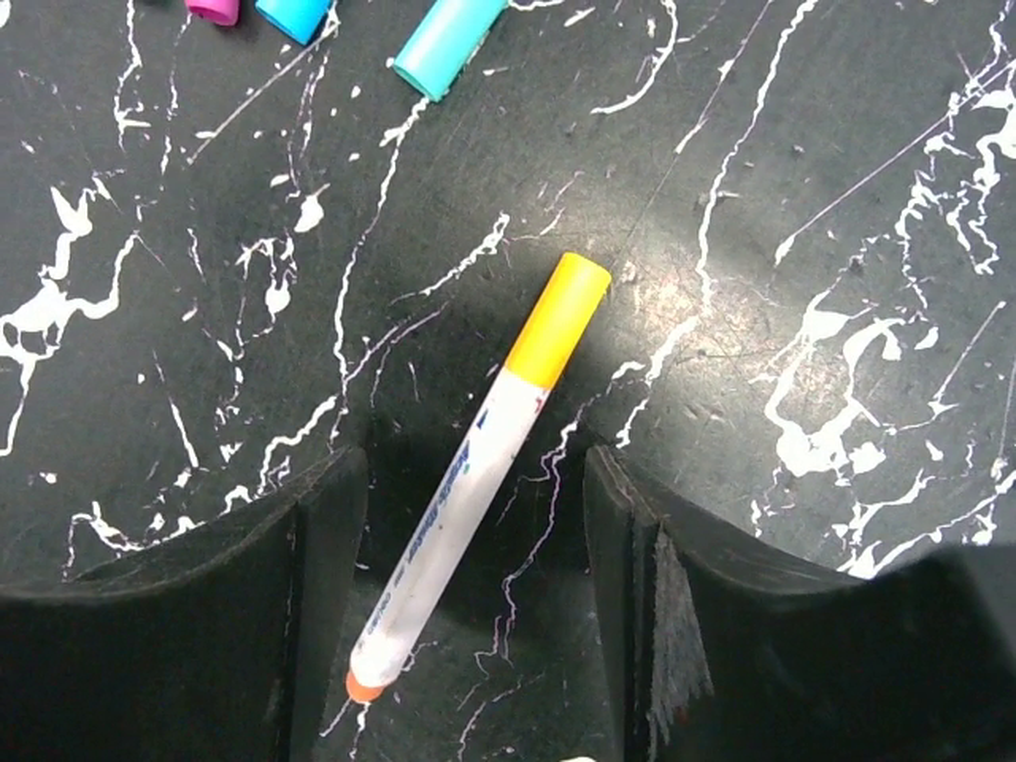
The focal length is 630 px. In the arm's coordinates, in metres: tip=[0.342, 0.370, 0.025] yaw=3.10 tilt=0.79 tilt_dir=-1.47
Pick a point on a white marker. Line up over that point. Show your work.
White marker: pixel (562, 313)
Going straight down, the gripper lands at: (475, 457)
Offset right in the image ≈ 0.021 m
Offset up in the image ≈ 0.034 m
Image right, in the arm's axes = (cos(yaw), sin(yaw)) = (cos(3.10), sin(3.10)) = (-0.999, 0.042)
Image up, in the arm's axes = (-sin(yaw), cos(yaw)) = (-0.042, -0.999)
Move = offset right × image right + offset up × image up = 0.021 × (-0.999, 0.042) + 0.034 × (-0.042, -0.999) = (-0.022, -0.033) m
New position = tip + move = (0.342, 0.370) + (-0.022, -0.033) = (0.320, 0.337) m
Distance to move = √((-0.022)² + (-0.033)²) = 0.040 m
Already lined up (within 0.02 m)? 0.040 ≥ 0.02, so no
